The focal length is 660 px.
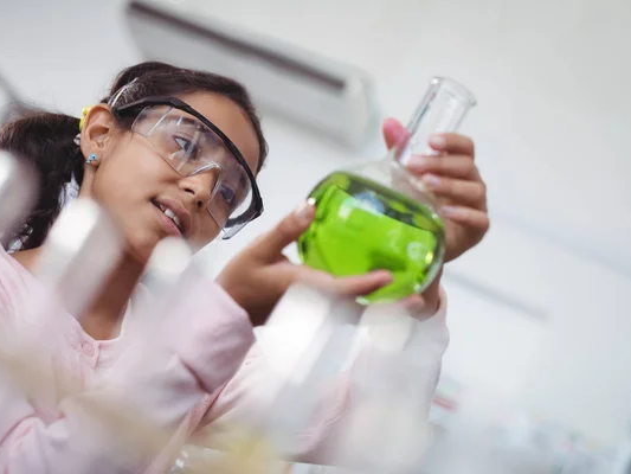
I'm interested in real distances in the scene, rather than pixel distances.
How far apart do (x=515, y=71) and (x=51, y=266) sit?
32.2 inches

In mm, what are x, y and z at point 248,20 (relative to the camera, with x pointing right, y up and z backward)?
(-107, 341, -1042)

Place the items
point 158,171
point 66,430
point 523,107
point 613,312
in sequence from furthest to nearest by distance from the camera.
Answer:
point 613,312 > point 523,107 > point 158,171 > point 66,430

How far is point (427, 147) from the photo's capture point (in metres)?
0.36

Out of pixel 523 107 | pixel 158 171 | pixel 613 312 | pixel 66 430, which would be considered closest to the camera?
pixel 66 430

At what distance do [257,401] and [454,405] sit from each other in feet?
1.26

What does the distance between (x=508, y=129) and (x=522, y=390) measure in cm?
56

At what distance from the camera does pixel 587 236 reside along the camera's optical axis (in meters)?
1.23

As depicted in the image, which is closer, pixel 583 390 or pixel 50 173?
pixel 50 173

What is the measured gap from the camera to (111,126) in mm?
367

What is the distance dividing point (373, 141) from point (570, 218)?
606 millimetres

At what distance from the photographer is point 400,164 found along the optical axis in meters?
0.36

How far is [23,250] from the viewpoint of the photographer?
34cm

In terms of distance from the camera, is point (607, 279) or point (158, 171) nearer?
point (158, 171)

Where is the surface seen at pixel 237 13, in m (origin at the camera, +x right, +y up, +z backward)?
(-0.12, 0.35, -1.05)

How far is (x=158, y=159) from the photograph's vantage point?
340 mm

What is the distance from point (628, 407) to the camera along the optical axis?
1273mm

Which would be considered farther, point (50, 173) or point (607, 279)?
point (607, 279)

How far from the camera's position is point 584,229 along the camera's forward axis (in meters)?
1.21

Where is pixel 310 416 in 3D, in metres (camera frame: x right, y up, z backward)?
(0.00, -0.10, -0.39)

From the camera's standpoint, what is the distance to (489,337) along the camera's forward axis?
0.96 m

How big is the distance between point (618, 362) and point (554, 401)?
14cm

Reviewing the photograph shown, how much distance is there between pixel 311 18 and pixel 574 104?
1.36 feet
